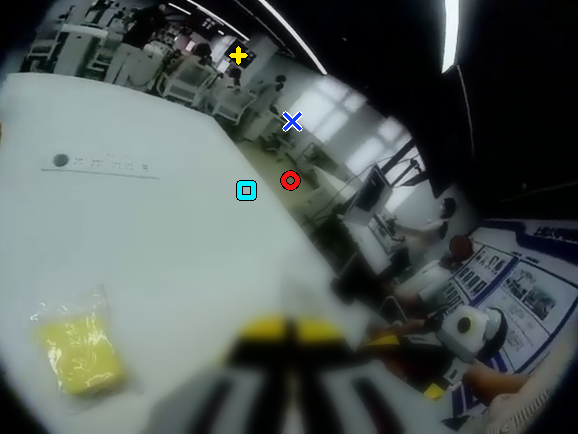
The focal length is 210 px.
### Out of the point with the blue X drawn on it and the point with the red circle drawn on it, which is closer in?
The point with the red circle drawn on it, by the look of it.

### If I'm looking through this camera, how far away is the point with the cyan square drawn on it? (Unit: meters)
Estimated at 0.65 meters.

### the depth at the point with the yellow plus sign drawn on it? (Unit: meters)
Close to 2.62 meters.

